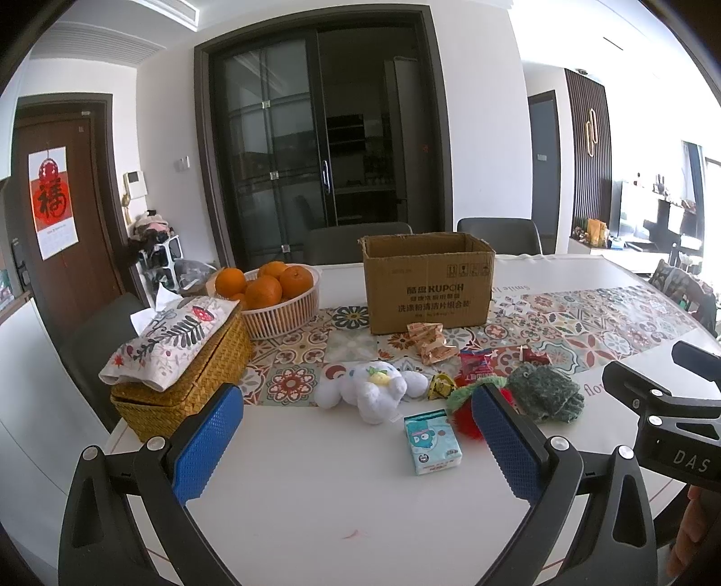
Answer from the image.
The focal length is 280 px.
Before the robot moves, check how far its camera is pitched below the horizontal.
approx. 26 degrees
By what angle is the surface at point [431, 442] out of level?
approx. 1 degree
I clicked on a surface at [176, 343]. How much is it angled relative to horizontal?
approx. 58 degrees
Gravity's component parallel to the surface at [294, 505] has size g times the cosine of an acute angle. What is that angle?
approx. 90 degrees
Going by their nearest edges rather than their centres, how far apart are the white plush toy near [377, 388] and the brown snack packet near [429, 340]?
approx. 6 cm
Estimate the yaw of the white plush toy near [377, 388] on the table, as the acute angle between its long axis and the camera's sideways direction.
approx. 4 degrees
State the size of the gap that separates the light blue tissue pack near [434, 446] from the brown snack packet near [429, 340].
approx. 12 cm
